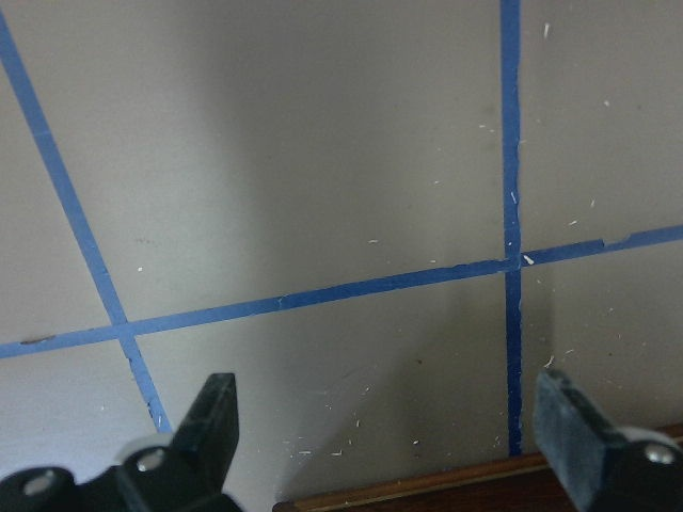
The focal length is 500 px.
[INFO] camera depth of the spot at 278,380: 328 mm
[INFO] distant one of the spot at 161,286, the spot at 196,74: The spot at 161,286
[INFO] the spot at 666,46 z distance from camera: 252 mm
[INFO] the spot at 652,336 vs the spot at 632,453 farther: The spot at 652,336
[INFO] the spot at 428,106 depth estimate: 259 mm
